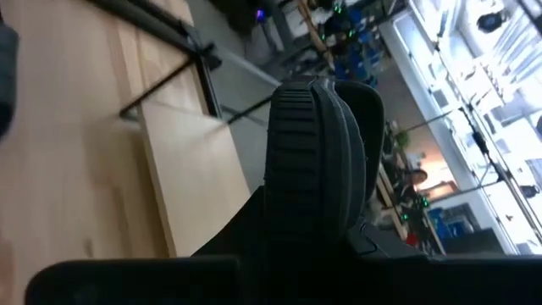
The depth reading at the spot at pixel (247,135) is 2.59m.
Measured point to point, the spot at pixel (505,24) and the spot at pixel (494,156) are 1.67m apart.
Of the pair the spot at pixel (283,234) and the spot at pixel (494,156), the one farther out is the spot at pixel (494,156).
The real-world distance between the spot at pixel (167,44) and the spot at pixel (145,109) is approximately 0.24m.
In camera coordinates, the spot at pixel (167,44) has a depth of 0.55m.
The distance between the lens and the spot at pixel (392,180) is 3.01m.
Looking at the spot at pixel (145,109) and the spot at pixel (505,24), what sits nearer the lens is the spot at pixel (145,109).
